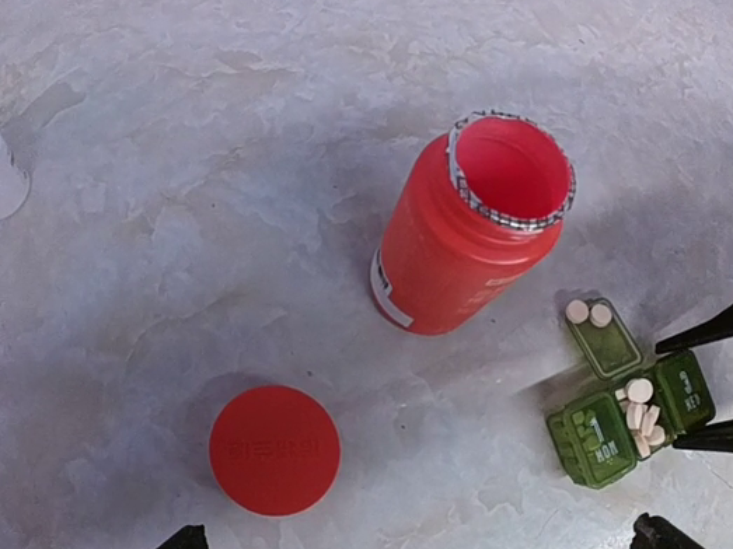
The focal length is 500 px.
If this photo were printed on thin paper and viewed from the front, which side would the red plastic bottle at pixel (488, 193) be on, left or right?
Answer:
right
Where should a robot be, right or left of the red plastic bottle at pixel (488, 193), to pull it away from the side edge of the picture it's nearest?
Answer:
left
